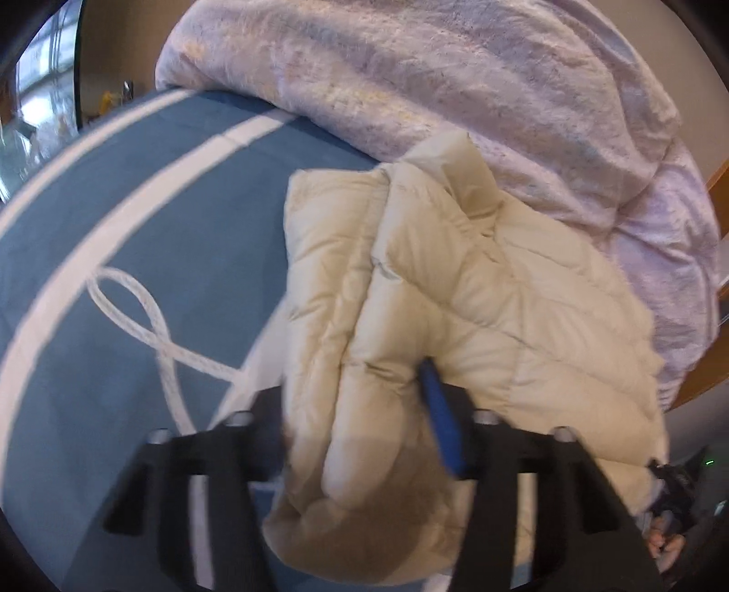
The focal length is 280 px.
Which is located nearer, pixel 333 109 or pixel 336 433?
pixel 336 433

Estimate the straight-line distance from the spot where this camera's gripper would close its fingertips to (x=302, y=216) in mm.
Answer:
82

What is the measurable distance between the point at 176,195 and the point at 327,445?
0.570 ft

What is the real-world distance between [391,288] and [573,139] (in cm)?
27.1

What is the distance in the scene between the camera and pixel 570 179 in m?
0.230

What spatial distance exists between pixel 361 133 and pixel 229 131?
0.122 meters

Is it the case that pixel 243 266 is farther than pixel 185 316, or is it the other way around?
pixel 243 266

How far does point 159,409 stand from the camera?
92mm

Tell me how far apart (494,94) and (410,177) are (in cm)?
17.0

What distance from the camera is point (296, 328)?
104 millimetres

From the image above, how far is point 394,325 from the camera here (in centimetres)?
10.2

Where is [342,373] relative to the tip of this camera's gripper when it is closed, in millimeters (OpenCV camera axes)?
(-7, -8, -33)

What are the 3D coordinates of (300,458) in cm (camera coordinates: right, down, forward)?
(-2.0, 5.2, 7.9)

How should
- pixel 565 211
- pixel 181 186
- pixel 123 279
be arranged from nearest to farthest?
1. pixel 123 279
2. pixel 181 186
3. pixel 565 211

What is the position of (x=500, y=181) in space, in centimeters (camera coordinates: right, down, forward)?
(13.5, -11.4, 23.6)

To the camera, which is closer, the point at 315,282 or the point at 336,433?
the point at 336,433

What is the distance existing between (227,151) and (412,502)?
0.255 m

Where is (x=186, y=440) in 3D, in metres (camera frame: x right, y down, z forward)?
(-0.054, 0.044, 0.065)

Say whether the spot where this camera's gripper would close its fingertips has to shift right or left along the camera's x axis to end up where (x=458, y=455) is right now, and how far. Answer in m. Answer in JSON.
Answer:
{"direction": "right", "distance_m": 0.027}

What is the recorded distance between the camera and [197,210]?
148 mm

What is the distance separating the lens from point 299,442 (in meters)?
0.081

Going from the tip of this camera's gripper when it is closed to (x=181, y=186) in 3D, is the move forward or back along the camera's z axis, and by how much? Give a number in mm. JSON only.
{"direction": "forward", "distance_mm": 20}

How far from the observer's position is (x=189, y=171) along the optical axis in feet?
0.524

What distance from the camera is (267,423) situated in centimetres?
7.7

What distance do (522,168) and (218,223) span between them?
27.1 centimetres

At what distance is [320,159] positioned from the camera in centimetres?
22.1

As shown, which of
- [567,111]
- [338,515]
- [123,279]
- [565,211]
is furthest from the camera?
[565,211]
